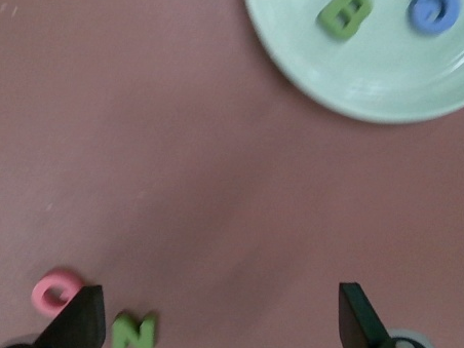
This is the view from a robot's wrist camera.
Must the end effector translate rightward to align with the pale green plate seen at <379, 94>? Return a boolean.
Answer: true
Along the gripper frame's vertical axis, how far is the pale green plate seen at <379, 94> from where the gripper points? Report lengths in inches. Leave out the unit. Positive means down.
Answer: -3.2
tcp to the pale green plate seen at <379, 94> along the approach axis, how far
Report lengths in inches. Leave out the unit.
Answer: 4.0
